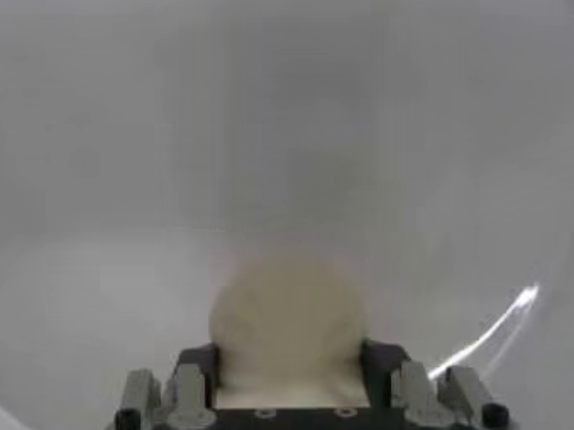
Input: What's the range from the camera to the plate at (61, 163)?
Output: 24 cm.
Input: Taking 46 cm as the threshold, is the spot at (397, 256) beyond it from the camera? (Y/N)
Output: N.
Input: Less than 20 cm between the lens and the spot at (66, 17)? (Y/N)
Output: N.
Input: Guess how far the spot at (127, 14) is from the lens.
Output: 24 cm.
